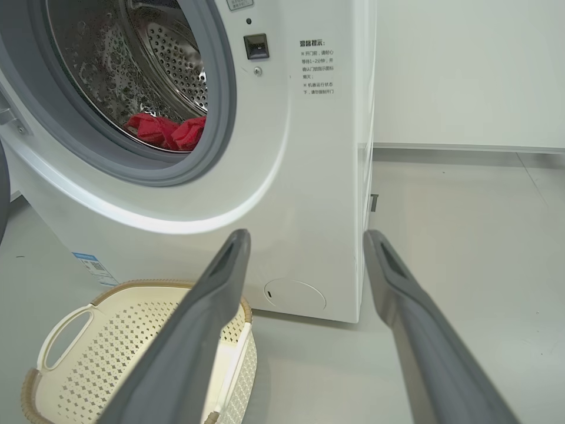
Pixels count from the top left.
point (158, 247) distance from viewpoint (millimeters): 497
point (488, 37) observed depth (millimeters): 660
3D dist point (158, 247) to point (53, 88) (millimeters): 270
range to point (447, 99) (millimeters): 769
